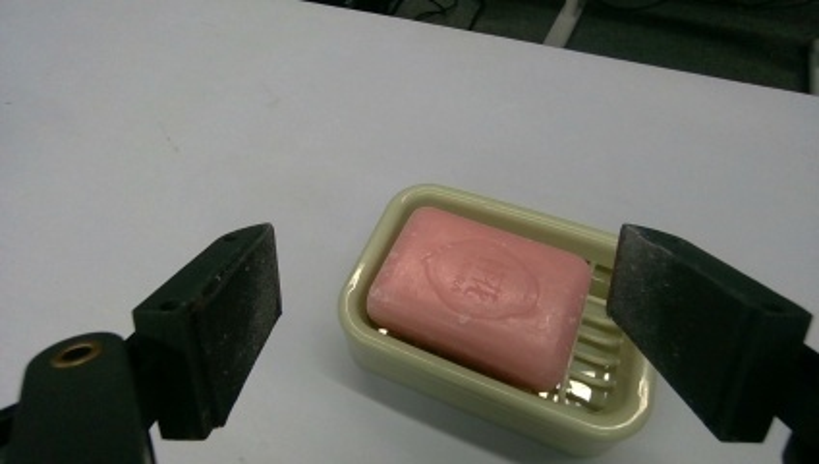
What gripper opening do I need for the pink soap bar?
5.3 cm
Longest visible extent of the pink soap bar?
7.5 cm
What's the depth to the pink soap bar?
15.7 cm
